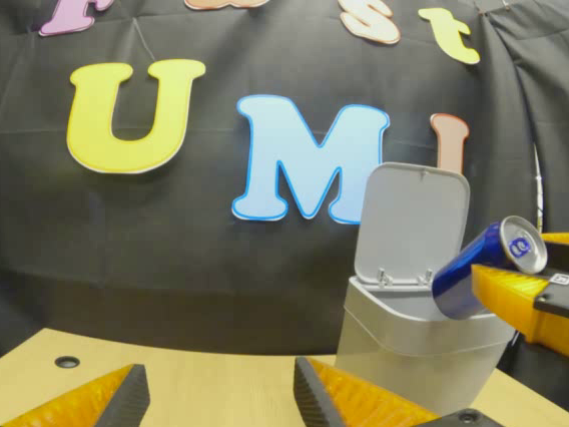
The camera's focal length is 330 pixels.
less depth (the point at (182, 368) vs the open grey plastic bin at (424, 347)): The open grey plastic bin at (424, 347)
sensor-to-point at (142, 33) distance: 66.5 centimetres
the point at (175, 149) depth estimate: 68.6 centimetres
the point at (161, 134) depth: 67.3 centimetres
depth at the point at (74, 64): 61.8 centimetres
